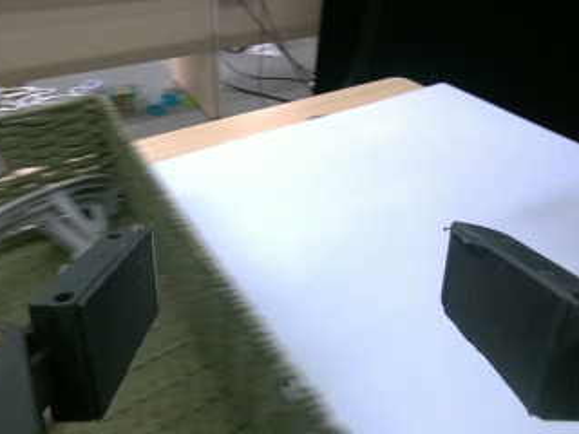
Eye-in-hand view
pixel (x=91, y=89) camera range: 200 cm
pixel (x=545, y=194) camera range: 47 cm
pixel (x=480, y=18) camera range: 110 cm
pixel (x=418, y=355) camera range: 30 cm
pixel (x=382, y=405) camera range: 27 cm
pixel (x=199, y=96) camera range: 192 cm
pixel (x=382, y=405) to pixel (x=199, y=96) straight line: 187 cm
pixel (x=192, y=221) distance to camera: 39 cm
